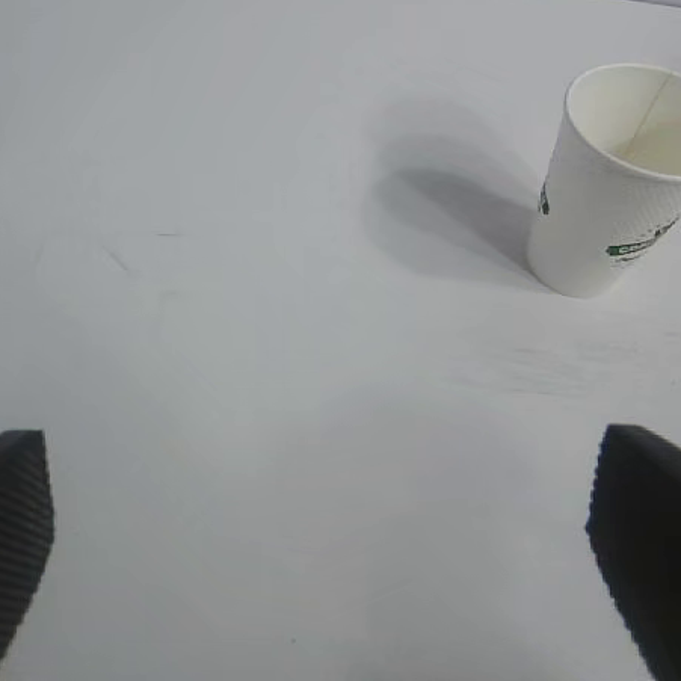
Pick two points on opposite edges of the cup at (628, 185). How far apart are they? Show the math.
Actual span ≈ 8.2 cm
Edges: (563, 119), (670, 227)
Apparent span = sqrt((670 - 563)^2 + (227 - 119)^2) = 152 px
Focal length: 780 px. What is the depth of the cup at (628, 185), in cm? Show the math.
Distance = focal length * actual span / apparent span = 780 * 8.2 / 152 = 42.1 cm
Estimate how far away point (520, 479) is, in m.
0.40
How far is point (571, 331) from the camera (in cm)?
46.2
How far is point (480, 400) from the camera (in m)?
0.43
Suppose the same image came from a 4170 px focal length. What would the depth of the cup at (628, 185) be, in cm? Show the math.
Distance = focal length * actual span / apparent span = 4170 * 8.2 / 152 = 225.0 cm
